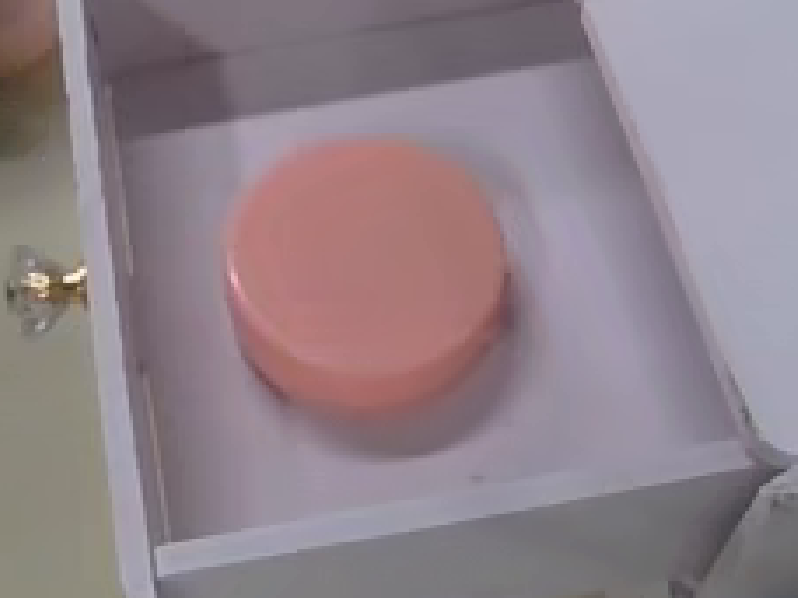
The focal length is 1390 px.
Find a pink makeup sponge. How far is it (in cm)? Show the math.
Position in the image: (362, 246)
Opposite edges: (225, 276), (505, 276)
Size in pixels = 505 - 225 = 280 px
Physical size ≈ 5.3 cm
Depth = focal length × physical size / size in pixels = 1390 × 5.3 / 280 = 26.3 cm
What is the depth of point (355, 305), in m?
0.257
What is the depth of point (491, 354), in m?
0.266
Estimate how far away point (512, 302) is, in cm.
27.2
